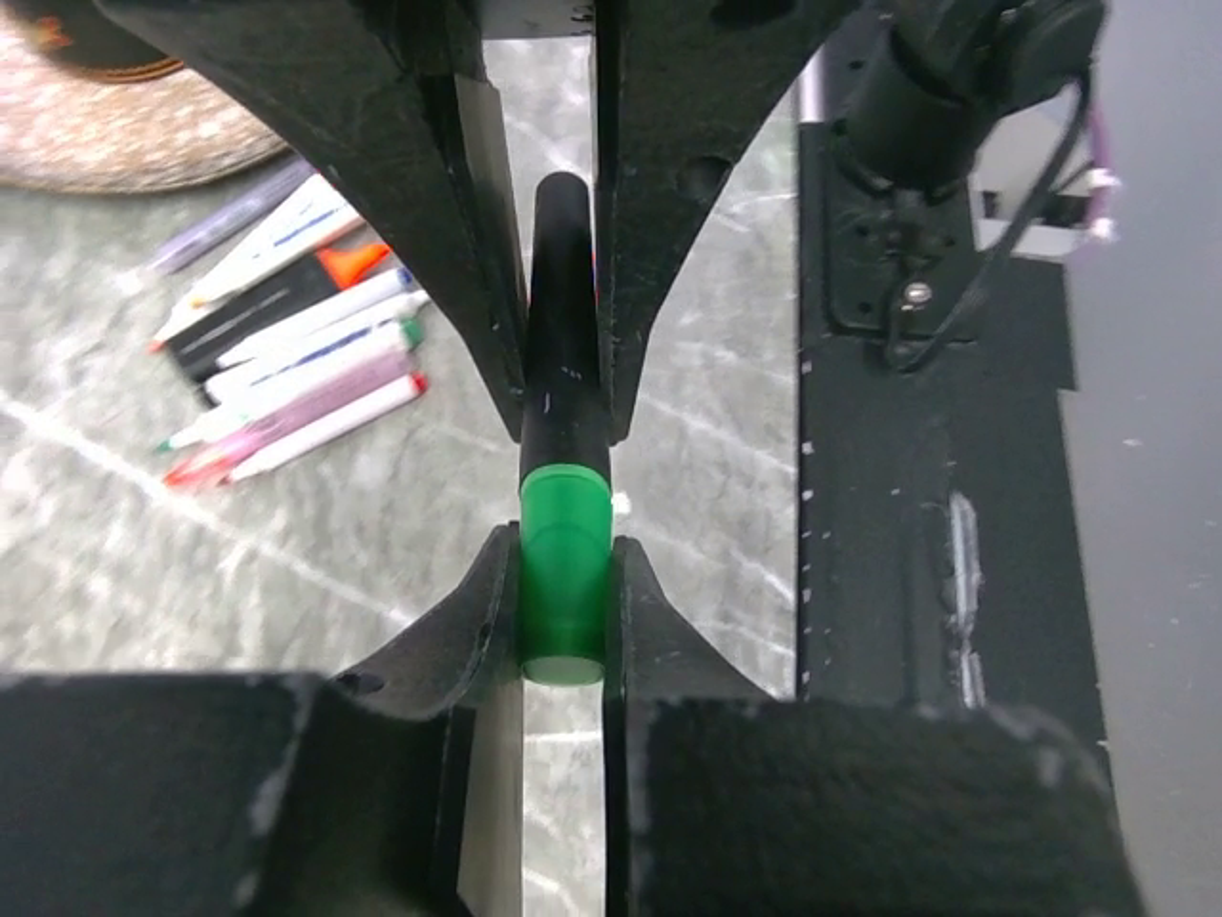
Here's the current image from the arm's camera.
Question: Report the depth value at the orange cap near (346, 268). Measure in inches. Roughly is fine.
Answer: ~12 in

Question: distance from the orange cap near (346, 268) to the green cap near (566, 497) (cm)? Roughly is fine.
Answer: ~23 cm

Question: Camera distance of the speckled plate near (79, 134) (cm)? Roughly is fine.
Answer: ~33 cm

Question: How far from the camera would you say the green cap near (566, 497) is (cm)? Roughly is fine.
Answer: ~12 cm

